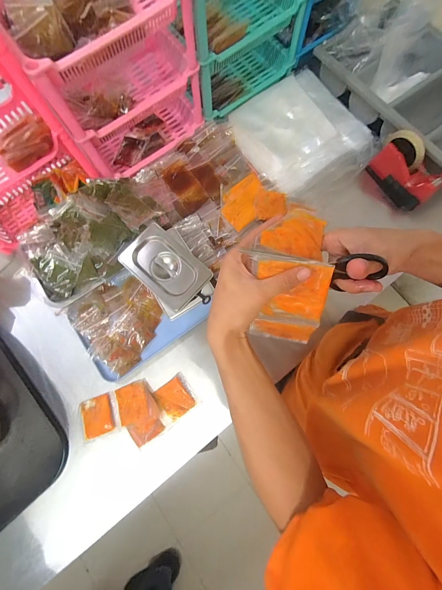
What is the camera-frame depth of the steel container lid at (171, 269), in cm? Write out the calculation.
Edge pixels: (139, 234), (208, 302)
Physical size across the view ≈ 20.1 cm
Size in the image = √((208 − 139)² + (302 − 234)²) = 97 px
Focal length ≈ 260 px
Depth = focal length × physical size ÷ size in the image = 260 × 20.1 ÷ 97 = 53.9 cm
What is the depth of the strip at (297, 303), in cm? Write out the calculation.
Edge pixels: (290, 211), (304, 343)
Physical size across the view ≈ 15.5 cm
Size in the image = √((304 − 290)² + (343 − 211)²) = 133 px
Depth = focal length × physical size ÷ size in the image = 260 × 15.5 ÷ 133 = 30.3 cm
